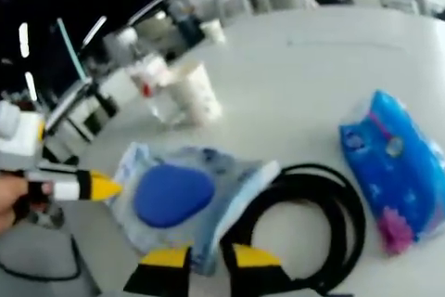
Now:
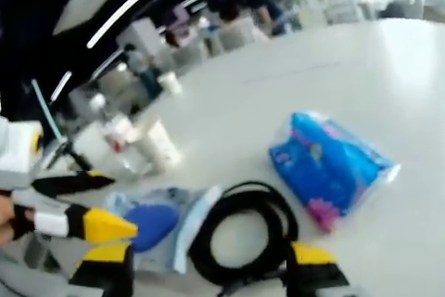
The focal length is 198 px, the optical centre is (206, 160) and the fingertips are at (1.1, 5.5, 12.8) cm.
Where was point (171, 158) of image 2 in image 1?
[211, 110]
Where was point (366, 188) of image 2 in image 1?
out of view
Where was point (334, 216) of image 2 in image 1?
[408, 239]
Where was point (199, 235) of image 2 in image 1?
[240, 221]
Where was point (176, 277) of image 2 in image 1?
[209, 272]
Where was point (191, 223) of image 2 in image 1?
[236, 204]
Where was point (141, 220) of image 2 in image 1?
[165, 185]
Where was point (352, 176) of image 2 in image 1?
[433, 193]
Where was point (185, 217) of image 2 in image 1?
[231, 196]
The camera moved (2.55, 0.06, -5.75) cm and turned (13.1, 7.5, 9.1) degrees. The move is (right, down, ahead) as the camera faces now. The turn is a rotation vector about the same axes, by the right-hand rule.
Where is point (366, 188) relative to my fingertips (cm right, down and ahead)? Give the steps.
Same point in image 1: out of view, so can't triangulate
Depth by eye ≈ 11.7 cm
Right of the camera ≈ 12.6 cm
Down from the camera ≈ 2.2 cm
Offset = (right, down, depth) - fingertips = (12.6, 2.2, 11.7) - (1.1, 5.5, 12.8) = (11.5, -3.3, -1.1) cm
If I closed now, would that point be between the fingertips? no
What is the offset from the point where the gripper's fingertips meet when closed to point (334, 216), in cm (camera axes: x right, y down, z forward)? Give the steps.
Same point in image 1: (408, 239)
Lens distortion: too large to triangulate
Depth by eye ≈ 13.5 cm
Right of the camera ≈ 10.6 cm
Down from the camera ≈ 4.7 cm
Offset = (right, down, depth) - fingertips = (10.6, 4.7, 13.5) - (1.1, 5.5, 12.8) = (9.5, -0.8, 0.7) cm
If I closed now, would that point be between the fingertips? no
